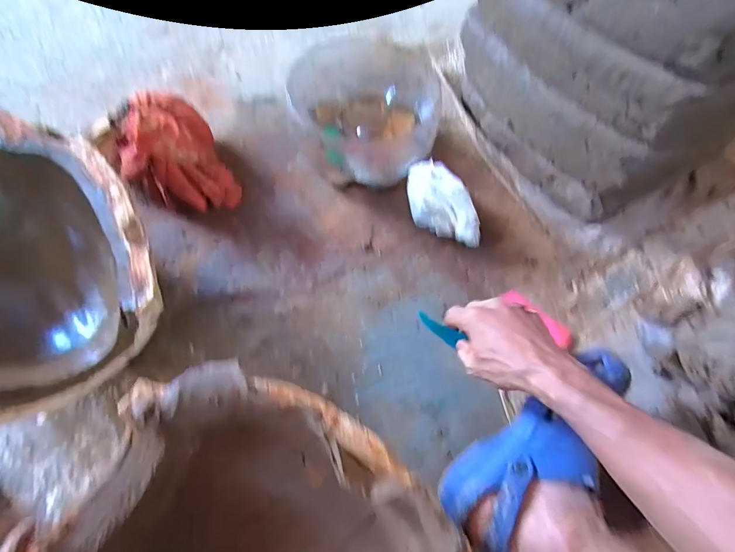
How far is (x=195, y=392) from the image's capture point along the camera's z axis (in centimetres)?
36.7

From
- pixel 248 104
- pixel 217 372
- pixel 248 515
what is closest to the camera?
pixel 217 372

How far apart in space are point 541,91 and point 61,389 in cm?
73.5

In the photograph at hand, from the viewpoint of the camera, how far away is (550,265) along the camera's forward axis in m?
0.65

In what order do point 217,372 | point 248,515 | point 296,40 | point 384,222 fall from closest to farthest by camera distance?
point 217,372, point 248,515, point 384,222, point 296,40

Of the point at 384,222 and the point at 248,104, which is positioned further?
the point at 248,104

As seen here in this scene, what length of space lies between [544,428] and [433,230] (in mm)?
328

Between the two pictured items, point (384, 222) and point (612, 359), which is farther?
point (384, 222)

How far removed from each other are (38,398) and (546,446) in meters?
0.54

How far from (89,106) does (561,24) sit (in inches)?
30.91

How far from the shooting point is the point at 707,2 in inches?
15.73

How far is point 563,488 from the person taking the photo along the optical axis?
409 millimetres

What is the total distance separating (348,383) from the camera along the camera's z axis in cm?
54.8

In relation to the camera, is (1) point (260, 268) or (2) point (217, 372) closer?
(2) point (217, 372)

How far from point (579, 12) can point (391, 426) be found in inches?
22.20

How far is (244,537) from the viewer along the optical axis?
0.43 metres

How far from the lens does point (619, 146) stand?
558 mm

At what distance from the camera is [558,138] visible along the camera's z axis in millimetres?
620

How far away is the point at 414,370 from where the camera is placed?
556mm

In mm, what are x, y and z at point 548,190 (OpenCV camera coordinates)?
(313, -148, 710)

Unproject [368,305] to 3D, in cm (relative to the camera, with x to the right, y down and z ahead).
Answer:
(0.2, 4.3, 60.1)

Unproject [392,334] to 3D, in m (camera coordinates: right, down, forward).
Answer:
(0.035, 0.083, 0.580)

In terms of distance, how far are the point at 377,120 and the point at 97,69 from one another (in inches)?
21.95
